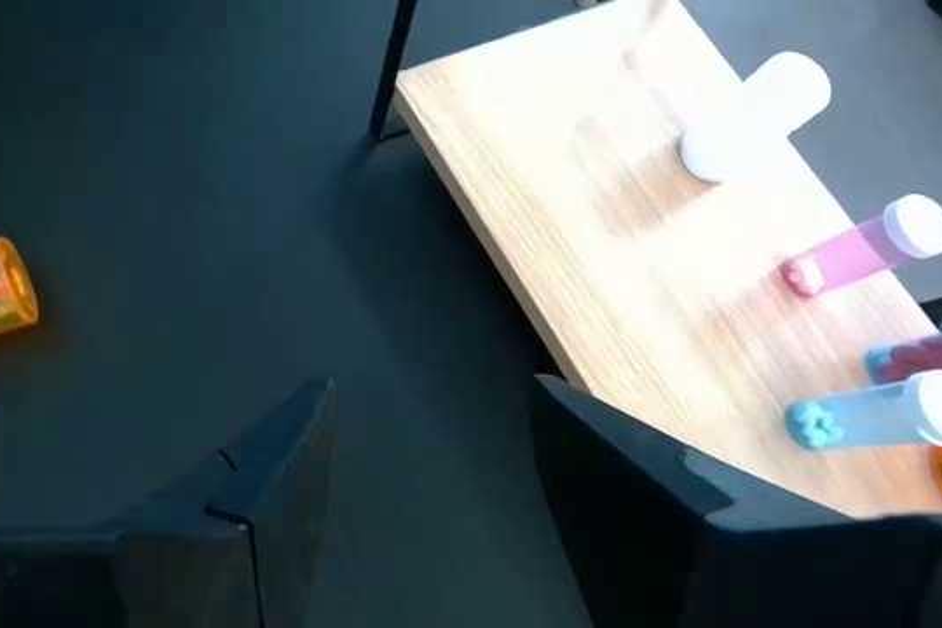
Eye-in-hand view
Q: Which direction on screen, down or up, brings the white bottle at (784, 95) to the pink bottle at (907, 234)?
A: down
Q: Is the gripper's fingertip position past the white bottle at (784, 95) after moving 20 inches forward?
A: Yes.
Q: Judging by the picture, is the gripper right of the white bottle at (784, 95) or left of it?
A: left
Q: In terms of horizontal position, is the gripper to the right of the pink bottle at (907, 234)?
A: No.
